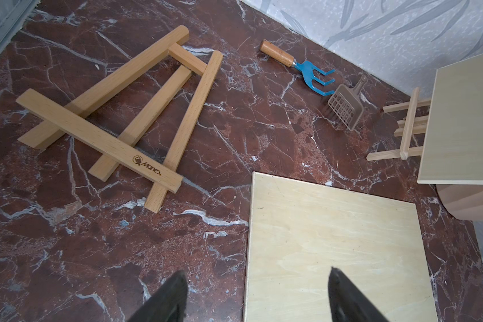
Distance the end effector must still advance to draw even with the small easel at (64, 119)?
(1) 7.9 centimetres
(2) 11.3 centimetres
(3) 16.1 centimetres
3

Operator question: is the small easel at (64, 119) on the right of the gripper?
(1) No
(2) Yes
1

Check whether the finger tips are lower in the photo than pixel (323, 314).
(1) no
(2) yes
1

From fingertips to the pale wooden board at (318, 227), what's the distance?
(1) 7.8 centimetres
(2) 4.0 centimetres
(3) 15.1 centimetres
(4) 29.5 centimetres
4

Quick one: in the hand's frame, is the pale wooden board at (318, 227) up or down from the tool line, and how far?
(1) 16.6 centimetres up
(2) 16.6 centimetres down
2

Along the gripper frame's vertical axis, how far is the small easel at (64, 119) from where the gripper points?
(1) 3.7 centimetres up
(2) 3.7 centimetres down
1

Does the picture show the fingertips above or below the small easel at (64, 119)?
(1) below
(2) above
1

